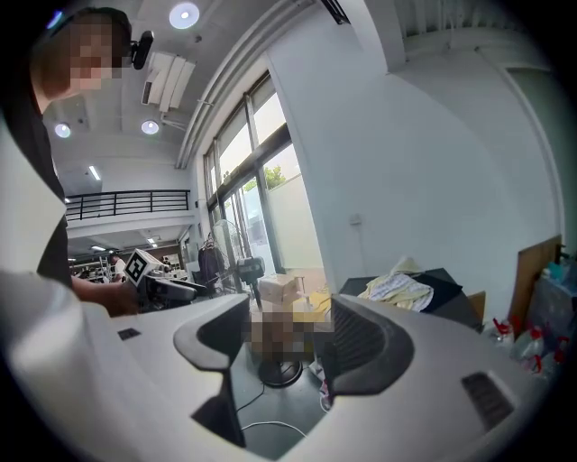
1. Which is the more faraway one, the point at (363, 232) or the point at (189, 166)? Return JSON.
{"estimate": "point at (189, 166)"}
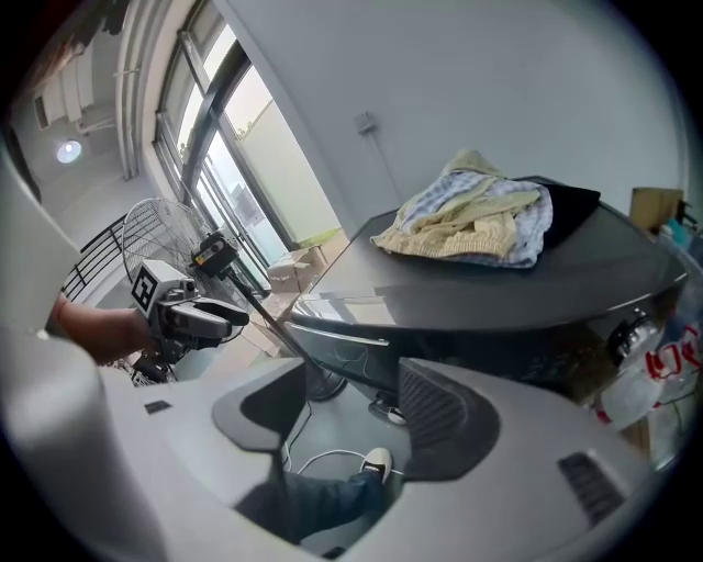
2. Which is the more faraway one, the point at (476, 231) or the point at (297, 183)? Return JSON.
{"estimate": "point at (297, 183)"}
